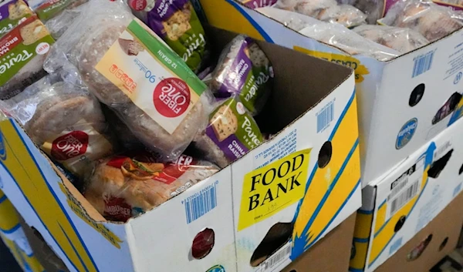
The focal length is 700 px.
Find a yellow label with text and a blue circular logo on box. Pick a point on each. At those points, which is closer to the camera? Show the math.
Yellow label with text: at (273, 188), depth ~ 104.5 cm
Blue circular logo on box: at (407, 133), depth ~ 129.2 cm
Compare the depths: 104.5 < 129.2
Closer to the camera: yellow label with text
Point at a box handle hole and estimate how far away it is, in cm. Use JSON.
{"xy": [203, 243], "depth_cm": 100.2}
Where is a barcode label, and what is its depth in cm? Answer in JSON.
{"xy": [201, 203], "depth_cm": 95.2}
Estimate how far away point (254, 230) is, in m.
1.06
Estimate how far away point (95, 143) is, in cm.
110.5
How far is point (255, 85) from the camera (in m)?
1.25
